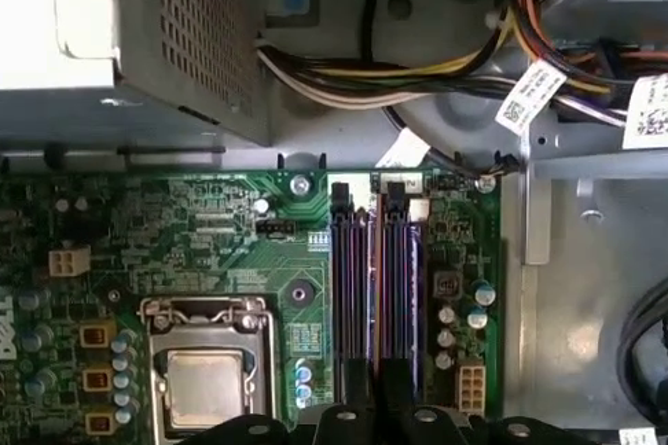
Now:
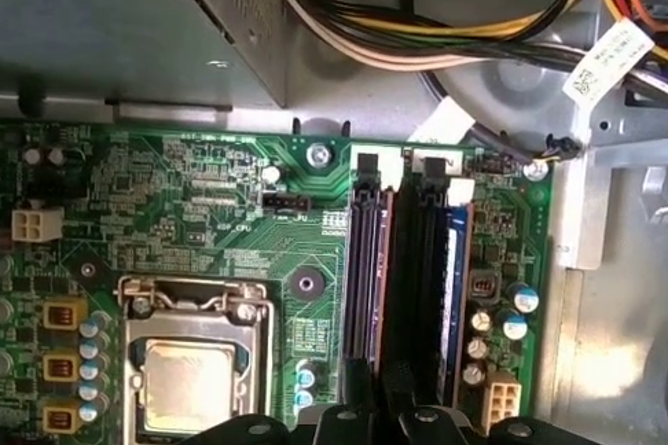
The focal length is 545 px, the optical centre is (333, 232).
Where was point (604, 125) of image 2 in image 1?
[541, 141]
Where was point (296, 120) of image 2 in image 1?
[280, 155]
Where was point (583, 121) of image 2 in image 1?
[523, 139]
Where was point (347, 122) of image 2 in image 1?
[323, 155]
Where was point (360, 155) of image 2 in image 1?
[334, 184]
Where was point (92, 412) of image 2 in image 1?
[127, 415]
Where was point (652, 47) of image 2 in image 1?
[565, 80]
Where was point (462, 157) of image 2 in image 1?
[422, 177]
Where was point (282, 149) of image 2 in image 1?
[269, 182]
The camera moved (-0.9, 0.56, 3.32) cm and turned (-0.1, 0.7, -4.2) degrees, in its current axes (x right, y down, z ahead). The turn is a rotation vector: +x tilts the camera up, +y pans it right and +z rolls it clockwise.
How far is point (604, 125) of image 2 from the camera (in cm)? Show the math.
In image 1: (541, 141)
Lens distortion: small
Without the rotation = (541, 141) rotated by (0.1, -0.7, 4.2) degrees = (540, 156)
Disparity in x = 540 − 604 = -64 px
Pixels from centre = 540 − 333 = 207 px
Depth = (focal length × move right − pixels from centre × move ahead) ÷ disparity = (545 × (-0.9) − 207 × 3.32) ÷ (-64) = (-490.5 − 687.24) ÷ (-64) = -1177.74 ÷ (-64) = 18.4 cm
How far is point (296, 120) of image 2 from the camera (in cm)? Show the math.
In image 1: (280, 155)
Lens distortion: small
Without the rotation = (280, 155) rotated by (0.1, -0.7, 4.2) degrees = (279, 150)
Disparity in y = 150 − 120 = 30 px
Pixels from centre = 150 − 232 = -82 px
Depth = (focal length × move down − pixels from centre × move ahead) ÷ disparity = (545 × 0.56 − (-82) × 3.32) ÷ 30 = (305.2 − (-272.24)) ÷ 30 = 577.44 ÷ 30 = 19.2 cm
